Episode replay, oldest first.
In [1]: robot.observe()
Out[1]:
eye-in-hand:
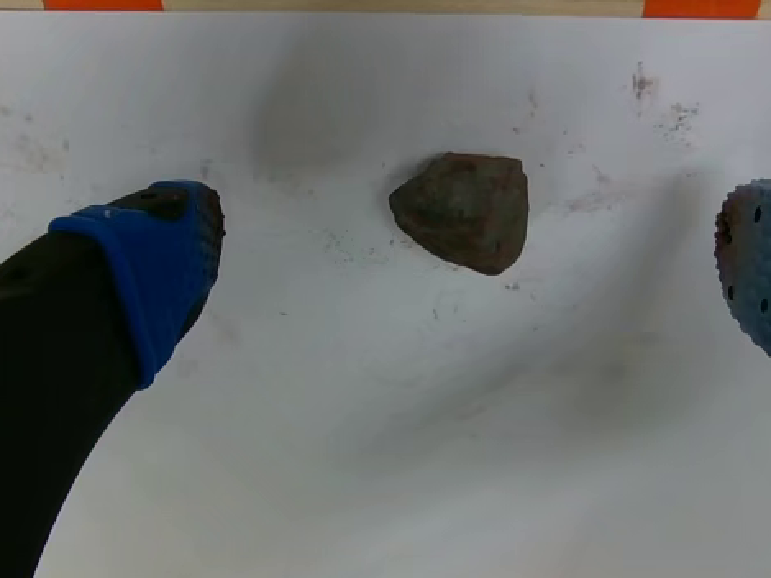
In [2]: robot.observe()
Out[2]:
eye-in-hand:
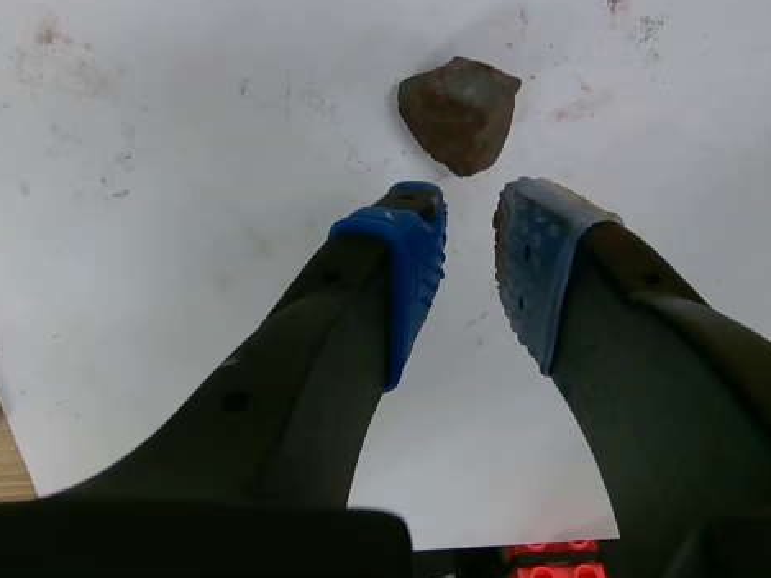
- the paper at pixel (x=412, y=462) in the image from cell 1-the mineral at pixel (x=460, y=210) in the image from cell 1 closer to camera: mineral
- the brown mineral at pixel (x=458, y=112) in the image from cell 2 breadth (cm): 2.6
